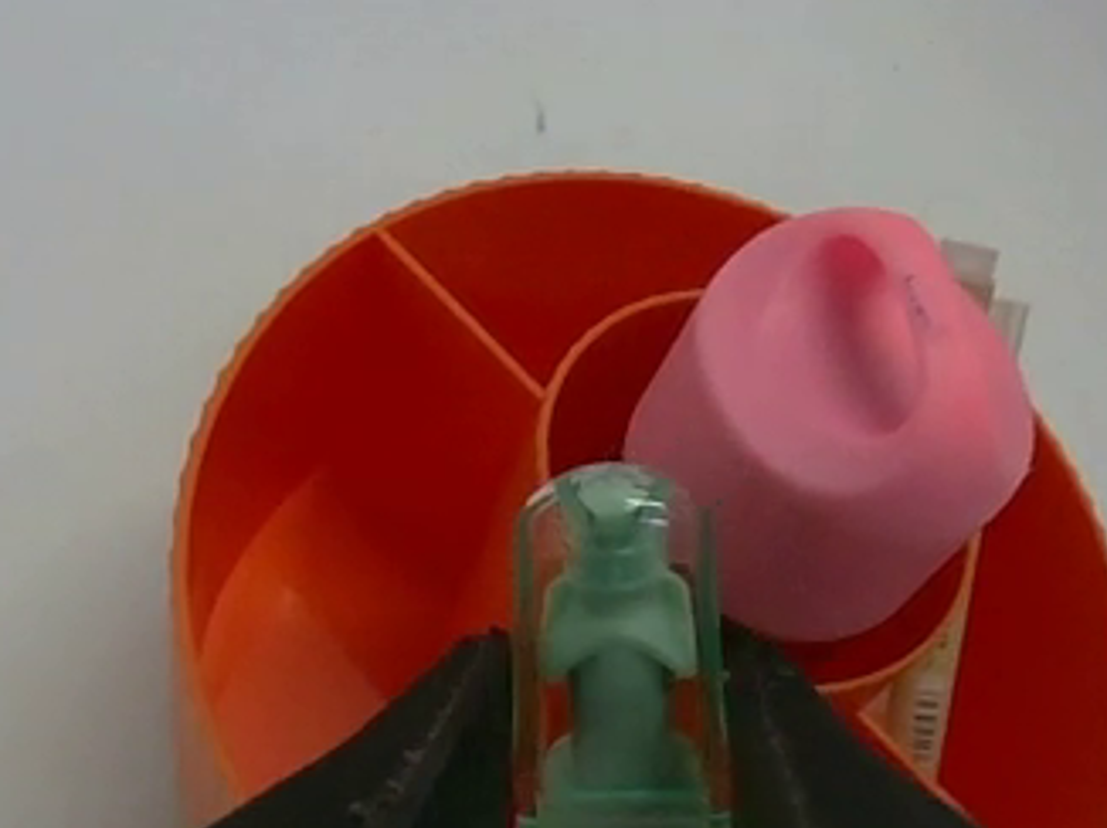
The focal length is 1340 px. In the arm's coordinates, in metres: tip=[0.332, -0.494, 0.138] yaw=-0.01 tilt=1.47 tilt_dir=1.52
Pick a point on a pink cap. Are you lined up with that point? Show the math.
Pink cap: at (840, 405)
Where the gripper would land, going straight down: (614, 672)
Gap right in the picture ≈ 0.014 m
Gap up in the picture ≈ 0.019 m
Picture right, in the arm's axes = (cos(yaw), sin(yaw)) = (cos(-0.01), sin(-0.01)) = (1.000, -0.010)
Picture up, in the arm's axes = (-sin(yaw), cos(yaw)) = (0.010, 1.000)
Move = gap right × picture right + gap up × picture up = 0.014 × (1.000, -0.010) + 0.019 × (0.010, 1.000) = (0.014, 0.019) m
Goal = tip + move = (0.332, -0.494) + (0.014, 0.019) = (0.346, -0.475) m
Distance to move = √(0.014² + 0.019²) = 0.024 m
Lined up (within 0.02 m)? 0.024 ≥ 0.02, so no
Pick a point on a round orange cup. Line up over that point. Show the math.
Round orange cup: at (371, 446)
Where the gripper would land, going straight down: (614, 672)
Gap right in the picture ≈ -0.025 m
Gap up in the picture ≈ 0.066 m
Picture right, in the arm's axes = (cos(yaw), sin(yaw)) = (cos(-0.01), sin(-0.01)) = (1.000, -0.010)
Picture up, in the arm's axes = (-sin(yaw), cos(yaw)) = (0.010, 1.000)
Move = gap right × picture right + gap up × picture up = -0.025 × (1.000, -0.010) + 0.066 × (0.010, 1.000) = (-0.024, 0.066) m
Goal = tip + move = (0.332, -0.494) + (-0.024, 0.066) = (0.308, -0.428) m
Distance to move = √((-0.024)² + 0.066²) = 0.070 m
Lined up to begin with (within 0.02 m)? 0.070 ≥ 0.02, so no
